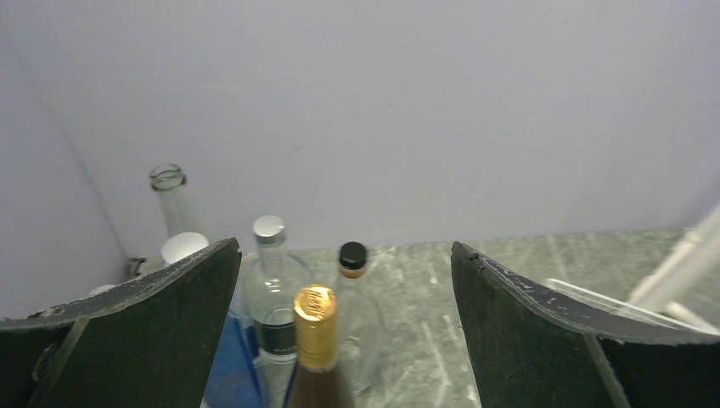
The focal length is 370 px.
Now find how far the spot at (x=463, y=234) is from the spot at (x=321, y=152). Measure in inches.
Straight line: 13.2 inches.

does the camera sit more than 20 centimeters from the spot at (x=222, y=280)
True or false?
false

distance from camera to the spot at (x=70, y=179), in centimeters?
The camera is 49.9 centimeters from the spot at (x=70, y=179).

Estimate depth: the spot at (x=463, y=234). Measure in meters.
It's roughly 0.721 meters from the lens.

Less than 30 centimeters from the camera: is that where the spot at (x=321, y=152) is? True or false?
false

